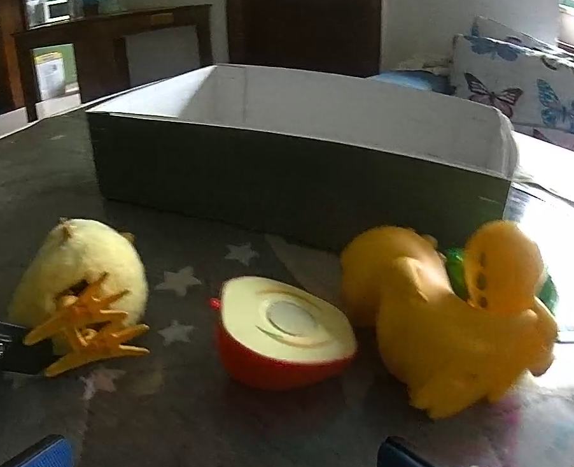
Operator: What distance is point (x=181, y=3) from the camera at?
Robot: That's 2417mm.
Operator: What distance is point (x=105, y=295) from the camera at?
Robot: That's 181mm.
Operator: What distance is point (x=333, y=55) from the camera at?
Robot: That's 2318mm.
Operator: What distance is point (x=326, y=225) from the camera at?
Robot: That's 277mm.
